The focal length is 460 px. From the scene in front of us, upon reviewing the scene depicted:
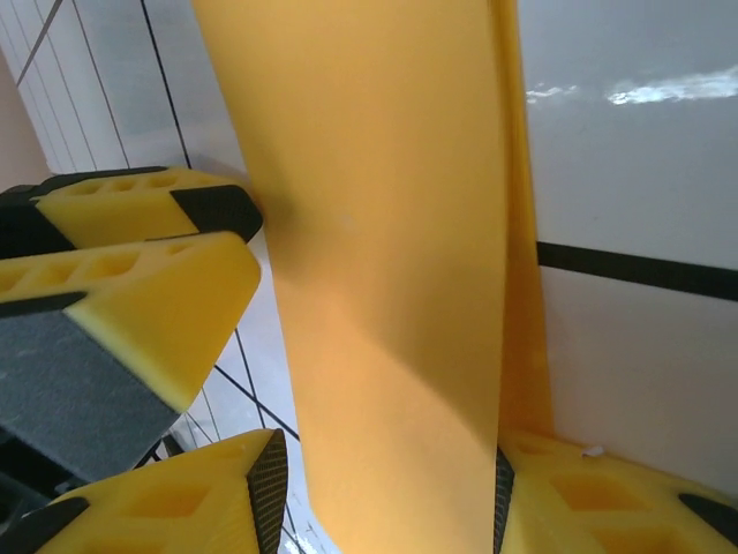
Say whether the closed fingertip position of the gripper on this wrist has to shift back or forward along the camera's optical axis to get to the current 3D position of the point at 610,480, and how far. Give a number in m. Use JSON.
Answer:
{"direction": "back", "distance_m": 0.024}

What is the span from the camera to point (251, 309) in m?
0.180

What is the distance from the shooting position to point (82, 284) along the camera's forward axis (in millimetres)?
93

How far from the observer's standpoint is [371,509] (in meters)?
0.150

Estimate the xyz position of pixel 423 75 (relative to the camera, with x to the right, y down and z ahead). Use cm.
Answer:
(0.9, -3.5, 7.7)

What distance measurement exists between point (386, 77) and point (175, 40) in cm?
10.2

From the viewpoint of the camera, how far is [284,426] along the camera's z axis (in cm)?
20.0

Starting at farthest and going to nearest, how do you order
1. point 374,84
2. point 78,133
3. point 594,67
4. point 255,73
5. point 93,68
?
point 78,133 > point 93,68 > point 255,73 > point 374,84 > point 594,67

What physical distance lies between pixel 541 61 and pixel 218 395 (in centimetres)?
26.7

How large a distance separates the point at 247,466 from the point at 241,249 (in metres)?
0.053

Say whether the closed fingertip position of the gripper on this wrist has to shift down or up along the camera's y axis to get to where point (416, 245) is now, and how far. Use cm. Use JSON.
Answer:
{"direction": "up", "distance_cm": 4.2}

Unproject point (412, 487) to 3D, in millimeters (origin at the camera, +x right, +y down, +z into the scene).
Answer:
(12, 57, 125)

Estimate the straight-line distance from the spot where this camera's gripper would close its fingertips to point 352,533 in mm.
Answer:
98

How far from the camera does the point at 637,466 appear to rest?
0.229 feet

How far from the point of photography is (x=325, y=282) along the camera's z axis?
0.415 feet

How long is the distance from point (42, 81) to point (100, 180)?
0.324 metres

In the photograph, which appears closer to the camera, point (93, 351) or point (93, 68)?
point (93, 351)

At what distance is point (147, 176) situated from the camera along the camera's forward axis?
14.7 cm

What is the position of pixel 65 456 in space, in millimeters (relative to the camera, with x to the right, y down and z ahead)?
(-69, 40, 102)

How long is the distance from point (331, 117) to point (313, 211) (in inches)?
1.07

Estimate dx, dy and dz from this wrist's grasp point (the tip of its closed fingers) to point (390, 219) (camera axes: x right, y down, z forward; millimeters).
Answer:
(3, -48, 4)

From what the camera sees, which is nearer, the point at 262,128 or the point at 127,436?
the point at 127,436

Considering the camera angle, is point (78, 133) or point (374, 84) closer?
point (374, 84)

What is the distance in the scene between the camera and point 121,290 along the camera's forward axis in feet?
0.295

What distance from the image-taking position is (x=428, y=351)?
0.335 ft

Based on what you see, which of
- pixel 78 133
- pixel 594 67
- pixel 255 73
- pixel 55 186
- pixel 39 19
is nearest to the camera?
pixel 594 67

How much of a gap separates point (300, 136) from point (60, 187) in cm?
8.6
